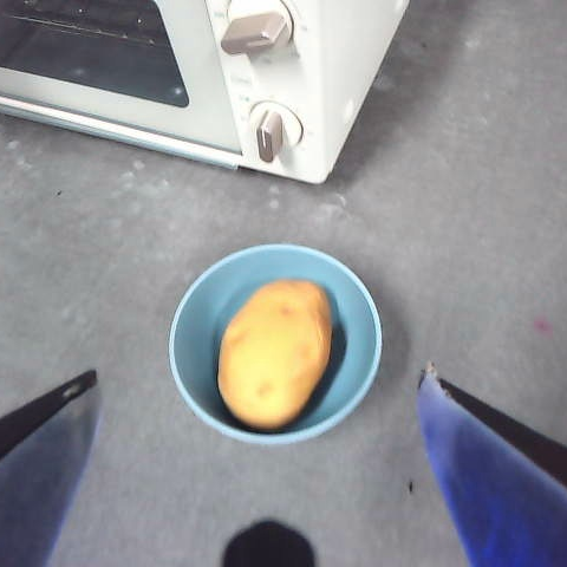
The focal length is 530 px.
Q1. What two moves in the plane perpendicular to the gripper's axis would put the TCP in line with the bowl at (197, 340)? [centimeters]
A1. 3.8 left and 8.1 down

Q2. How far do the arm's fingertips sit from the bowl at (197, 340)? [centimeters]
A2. 19.9

